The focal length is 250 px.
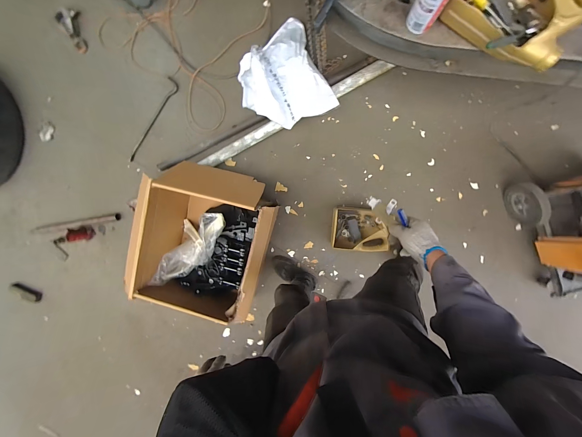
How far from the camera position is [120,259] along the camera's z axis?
1.462m

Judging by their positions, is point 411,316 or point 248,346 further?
point 248,346

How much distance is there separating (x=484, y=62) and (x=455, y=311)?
78.3 centimetres

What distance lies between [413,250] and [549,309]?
1161 mm

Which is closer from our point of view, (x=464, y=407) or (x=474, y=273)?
(x=464, y=407)

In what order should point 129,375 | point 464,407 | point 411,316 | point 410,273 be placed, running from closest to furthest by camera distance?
point 464,407 < point 411,316 < point 410,273 < point 129,375

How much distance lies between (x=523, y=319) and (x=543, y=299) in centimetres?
12.9

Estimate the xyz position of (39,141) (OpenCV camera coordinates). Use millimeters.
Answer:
(-1434, -439, 1426)

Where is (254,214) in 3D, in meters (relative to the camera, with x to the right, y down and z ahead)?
(-0.179, -0.020, 1.219)

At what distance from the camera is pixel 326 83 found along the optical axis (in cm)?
113.5

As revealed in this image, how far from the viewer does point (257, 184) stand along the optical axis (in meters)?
1.121

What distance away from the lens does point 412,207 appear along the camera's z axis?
1.222 metres

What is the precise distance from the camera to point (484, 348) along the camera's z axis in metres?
0.341

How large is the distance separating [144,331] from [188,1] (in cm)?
182.9

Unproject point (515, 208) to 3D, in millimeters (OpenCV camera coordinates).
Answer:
(1017, -45, 1133)

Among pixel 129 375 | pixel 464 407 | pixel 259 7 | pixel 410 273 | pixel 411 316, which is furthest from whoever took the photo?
pixel 129 375

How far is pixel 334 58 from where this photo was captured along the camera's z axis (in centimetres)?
119.6

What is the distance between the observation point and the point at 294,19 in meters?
1.185

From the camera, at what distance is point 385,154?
4.027 feet

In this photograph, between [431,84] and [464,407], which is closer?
[464,407]

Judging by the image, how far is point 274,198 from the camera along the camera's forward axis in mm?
1304

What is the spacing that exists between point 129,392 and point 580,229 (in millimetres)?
2437

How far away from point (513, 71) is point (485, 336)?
2.677 feet
